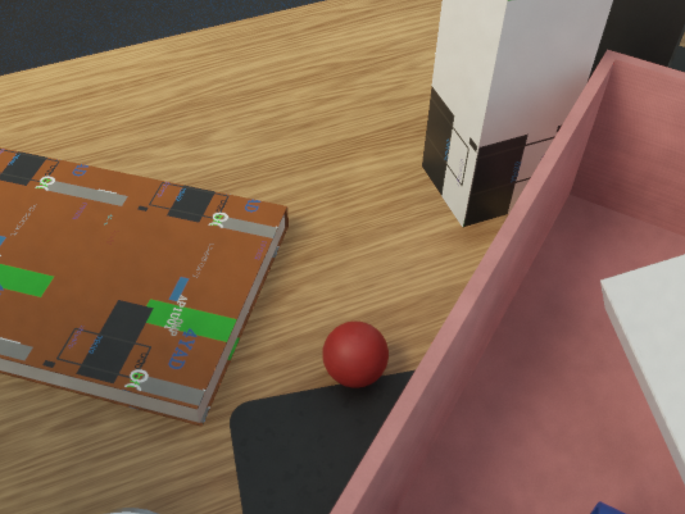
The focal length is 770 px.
Q1. Which is nearer to the camera, would you say: the ball at pixel x=355, y=354 or pixel x=158, y=223? Answer in a sentence.
A1. The closer one is the ball at pixel x=355, y=354.

Q2. what is distance between the box at pixel x=515, y=42 and the ball at pixel x=355, y=354
Answer in a sentence.
A2. I'd say 199 millimetres.

Q3. how far apart pixel x=325, y=477 and pixel x=28, y=333
Answer in a sentence.
A3. I get 202 millimetres.

Q4. What is the depth value of the box at pixel x=515, y=42? Tell me briefly.
A4. Estimated at 443 millimetres.

Q5. In this picture, how far from the camera is pixel x=28, y=333? Tell me briefly.
A5. 465 millimetres or so.

Q6. Is it pixel x=325, y=477 or pixel x=39, y=64 that's closer to the camera? Answer in a sentence.
A6. Pixel x=325, y=477 is closest.

